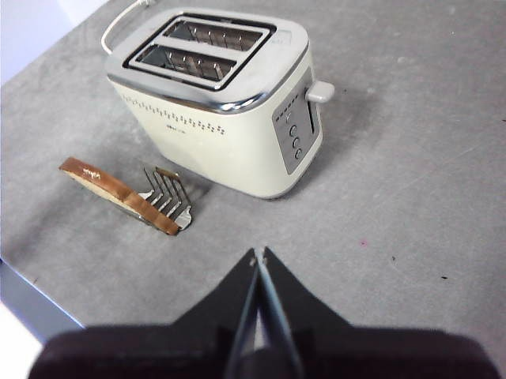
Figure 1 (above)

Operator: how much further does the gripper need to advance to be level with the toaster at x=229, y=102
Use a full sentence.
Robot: The approach depth from the fingertips to the toaster at x=229, y=102 is about 25.1 cm.
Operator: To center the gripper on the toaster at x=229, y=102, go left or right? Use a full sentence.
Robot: The toaster at x=229, y=102 lies to the gripper's left.
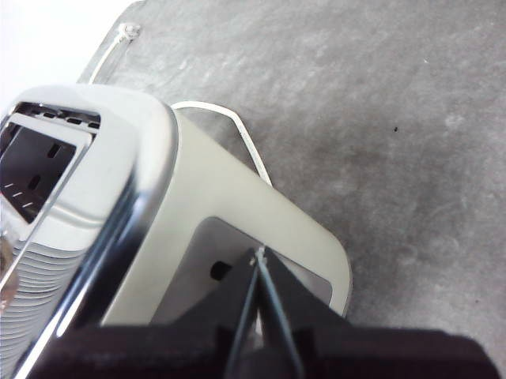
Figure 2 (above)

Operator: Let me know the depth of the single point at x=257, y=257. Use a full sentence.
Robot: The estimated depth of the single point at x=257, y=257 from the camera is 12.0 cm.
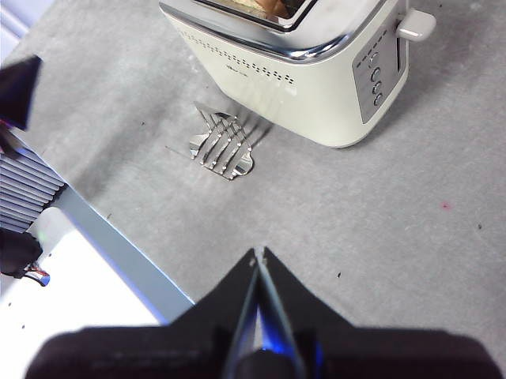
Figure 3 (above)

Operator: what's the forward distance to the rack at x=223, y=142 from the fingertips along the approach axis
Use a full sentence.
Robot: Depth-wise, along the approach, the rack at x=223, y=142 lies in front of the fingers by 39.1 cm.
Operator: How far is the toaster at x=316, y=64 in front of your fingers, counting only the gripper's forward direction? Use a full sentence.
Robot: In the pointing direction, the distance still to close between the jaws and the toaster at x=316, y=64 is 20.5 cm.
